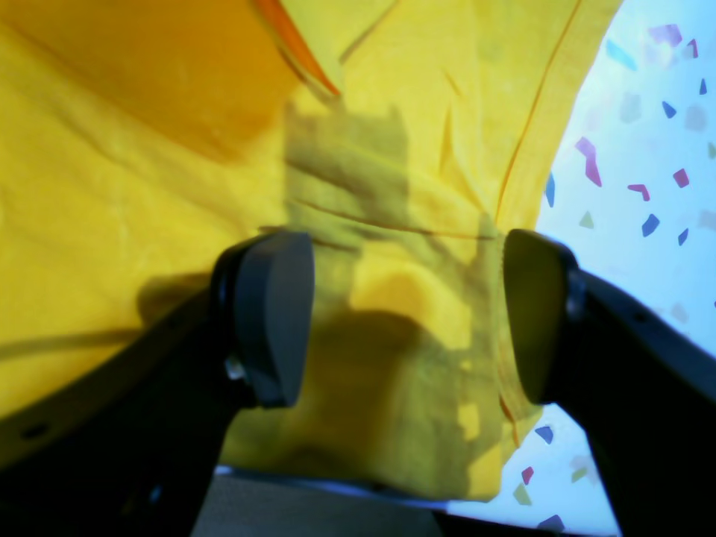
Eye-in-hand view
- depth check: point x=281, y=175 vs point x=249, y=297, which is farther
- Point x=281, y=175
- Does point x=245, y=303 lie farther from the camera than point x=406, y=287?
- Nope
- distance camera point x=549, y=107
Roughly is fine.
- Approx. 15 cm
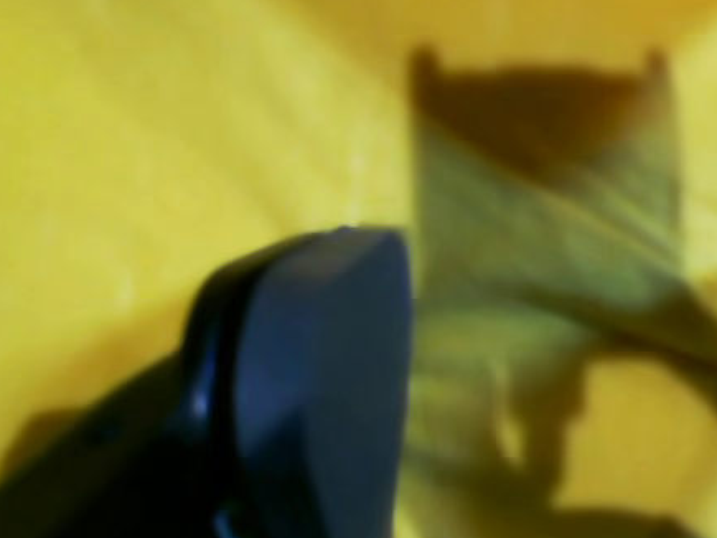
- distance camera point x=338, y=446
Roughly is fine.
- Approx. 9 cm
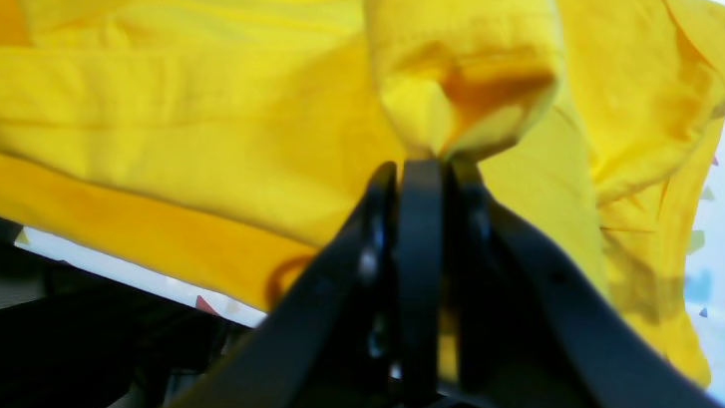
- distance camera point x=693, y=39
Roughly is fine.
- Approx. 22 cm
